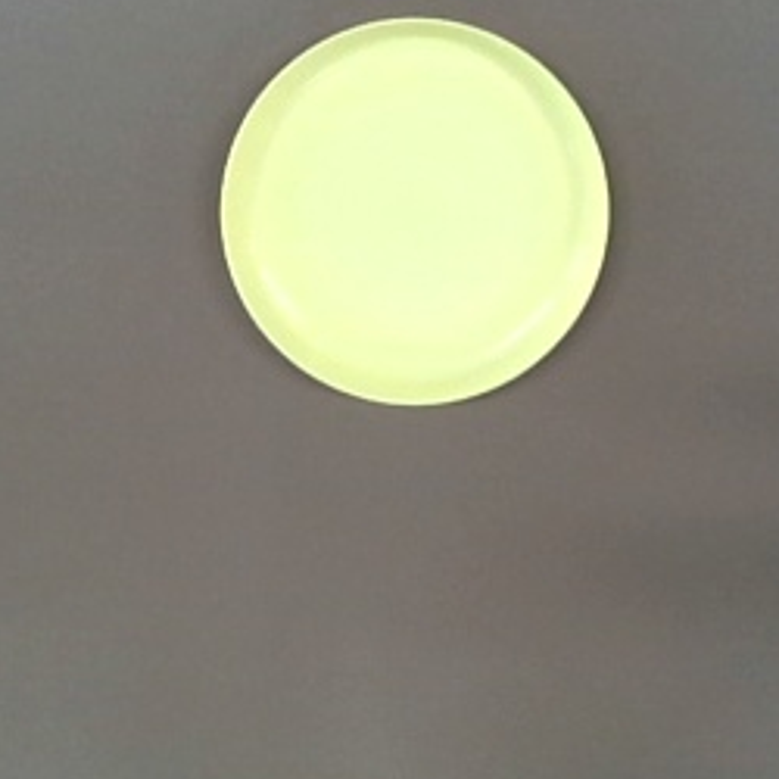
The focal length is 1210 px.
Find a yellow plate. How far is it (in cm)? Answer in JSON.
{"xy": [412, 179], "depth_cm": 58.2}
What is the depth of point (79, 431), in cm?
62.7
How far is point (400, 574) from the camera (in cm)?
63.7
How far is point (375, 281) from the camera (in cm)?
59.6
